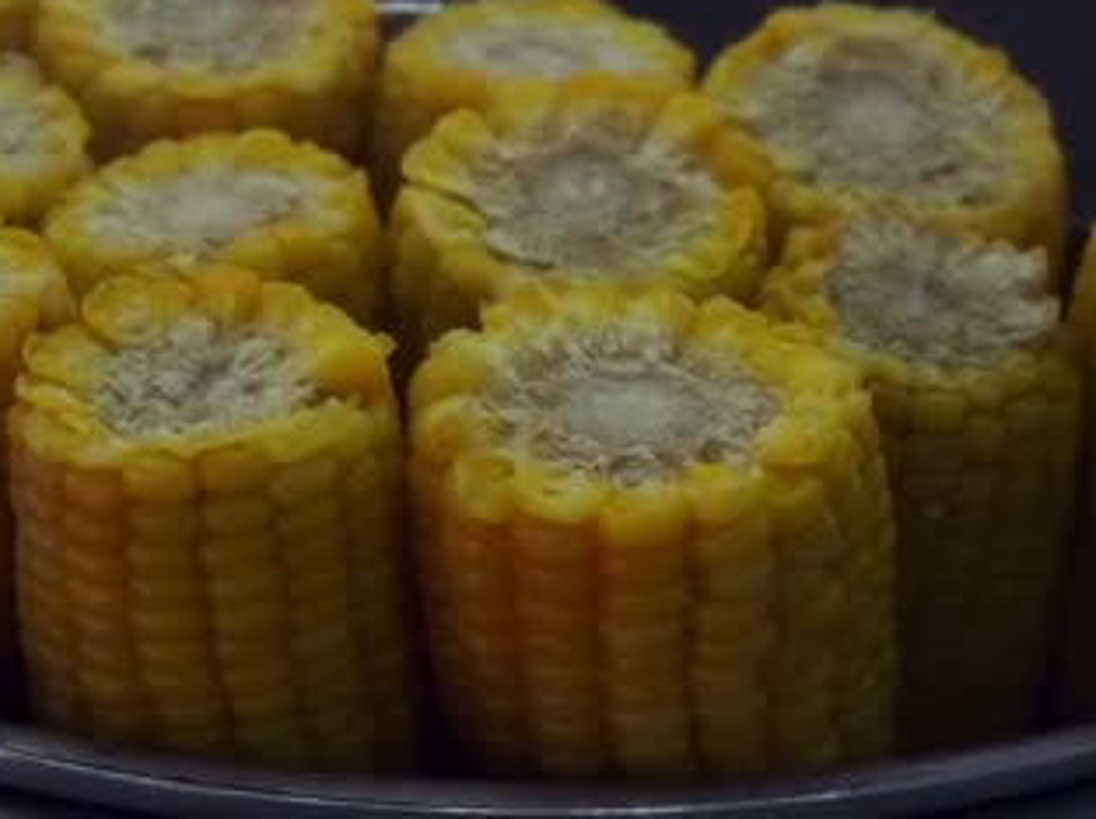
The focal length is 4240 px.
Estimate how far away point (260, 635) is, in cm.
58.0
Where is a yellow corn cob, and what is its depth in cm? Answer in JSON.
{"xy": [954, 453], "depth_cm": 60.8}
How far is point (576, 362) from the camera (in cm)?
58.3
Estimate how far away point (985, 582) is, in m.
0.629
